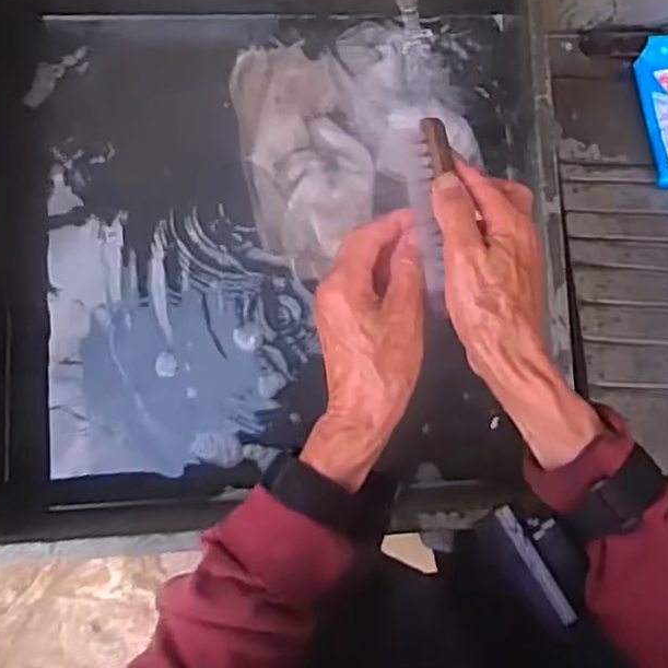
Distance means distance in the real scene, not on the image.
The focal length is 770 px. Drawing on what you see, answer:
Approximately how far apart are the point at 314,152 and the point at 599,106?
13.49 inches

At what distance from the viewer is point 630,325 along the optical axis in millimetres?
762

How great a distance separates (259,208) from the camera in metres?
0.840

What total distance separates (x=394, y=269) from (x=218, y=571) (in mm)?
190

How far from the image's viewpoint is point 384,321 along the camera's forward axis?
1.498 feet

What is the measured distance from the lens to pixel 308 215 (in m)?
0.834

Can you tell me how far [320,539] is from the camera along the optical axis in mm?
442

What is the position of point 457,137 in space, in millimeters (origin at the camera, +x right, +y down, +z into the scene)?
(139, -221, 831)

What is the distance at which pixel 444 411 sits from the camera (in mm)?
837

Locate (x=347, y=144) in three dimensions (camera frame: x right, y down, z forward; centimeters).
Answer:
(1.5, -21.0, 82.8)

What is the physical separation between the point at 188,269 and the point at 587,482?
522mm

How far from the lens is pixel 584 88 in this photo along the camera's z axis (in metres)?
0.870

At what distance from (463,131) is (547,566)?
52.9 centimetres

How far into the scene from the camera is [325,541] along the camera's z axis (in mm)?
444

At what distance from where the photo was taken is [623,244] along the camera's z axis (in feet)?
2.604

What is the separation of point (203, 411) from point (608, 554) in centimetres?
49.9

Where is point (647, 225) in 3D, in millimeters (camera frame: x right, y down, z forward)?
(341, -117, 798)
